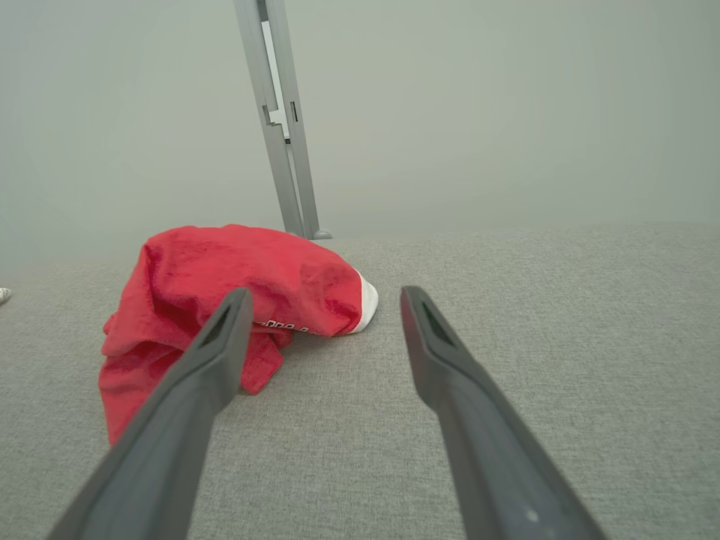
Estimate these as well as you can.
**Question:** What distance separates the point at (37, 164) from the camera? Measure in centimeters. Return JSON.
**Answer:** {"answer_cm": 74.2}

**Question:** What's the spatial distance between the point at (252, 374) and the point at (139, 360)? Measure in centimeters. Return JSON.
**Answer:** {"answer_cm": 7.2}

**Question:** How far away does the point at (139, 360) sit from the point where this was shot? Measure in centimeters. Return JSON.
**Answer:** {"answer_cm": 20.2}

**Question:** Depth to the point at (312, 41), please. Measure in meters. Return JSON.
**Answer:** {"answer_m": 0.619}

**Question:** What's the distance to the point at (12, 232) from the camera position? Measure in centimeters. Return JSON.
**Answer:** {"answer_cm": 83.3}

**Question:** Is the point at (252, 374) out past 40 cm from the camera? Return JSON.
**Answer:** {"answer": false}

